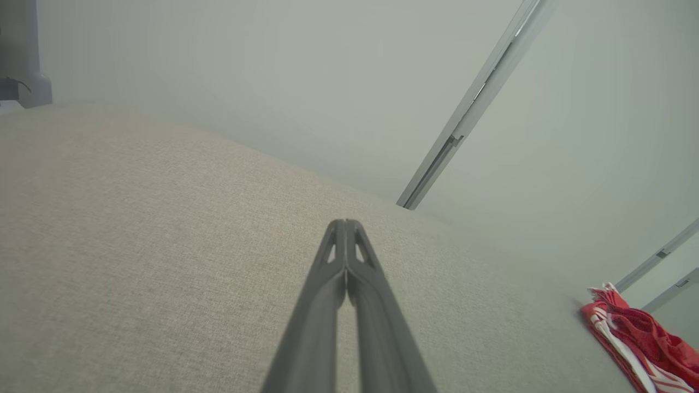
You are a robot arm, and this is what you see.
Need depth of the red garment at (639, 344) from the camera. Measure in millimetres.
376
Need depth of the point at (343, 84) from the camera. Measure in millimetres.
651
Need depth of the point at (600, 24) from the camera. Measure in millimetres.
622
